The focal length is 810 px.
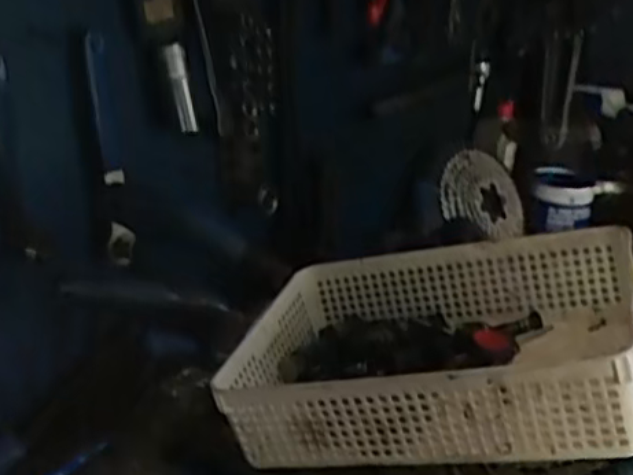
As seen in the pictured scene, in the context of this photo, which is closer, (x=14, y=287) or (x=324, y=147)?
(x=14, y=287)

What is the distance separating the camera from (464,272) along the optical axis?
30.76 inches

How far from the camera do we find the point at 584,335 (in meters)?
0.734

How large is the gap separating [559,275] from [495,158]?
0.463 m

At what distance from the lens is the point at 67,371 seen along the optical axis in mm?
660

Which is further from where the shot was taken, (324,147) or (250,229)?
(324,147)

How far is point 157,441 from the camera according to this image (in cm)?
72.3

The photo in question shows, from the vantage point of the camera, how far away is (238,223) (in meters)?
0.804

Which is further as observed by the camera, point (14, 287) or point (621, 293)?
point (621, 293)

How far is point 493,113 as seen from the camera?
129.5cm

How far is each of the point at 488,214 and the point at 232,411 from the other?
0.611 meters

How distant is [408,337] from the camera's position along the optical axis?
0.736m

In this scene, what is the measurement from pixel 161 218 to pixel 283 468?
9.04 inches

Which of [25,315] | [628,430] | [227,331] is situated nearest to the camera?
[628,430]

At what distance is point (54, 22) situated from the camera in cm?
56.2

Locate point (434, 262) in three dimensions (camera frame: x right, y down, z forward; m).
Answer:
(0.113, 0.024, 0.782)

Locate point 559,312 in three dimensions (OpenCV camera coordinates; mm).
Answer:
(226, 70, 766)

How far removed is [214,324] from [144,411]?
10.5cm

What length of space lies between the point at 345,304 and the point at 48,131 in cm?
33.9

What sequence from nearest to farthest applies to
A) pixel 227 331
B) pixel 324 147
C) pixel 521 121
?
pixel 227 331 < pixel 324 147 < pixel 521 121

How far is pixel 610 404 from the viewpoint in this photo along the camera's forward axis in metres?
0.538

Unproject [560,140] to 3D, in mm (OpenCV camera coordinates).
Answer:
(261, -104, 881)

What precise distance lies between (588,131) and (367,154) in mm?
265
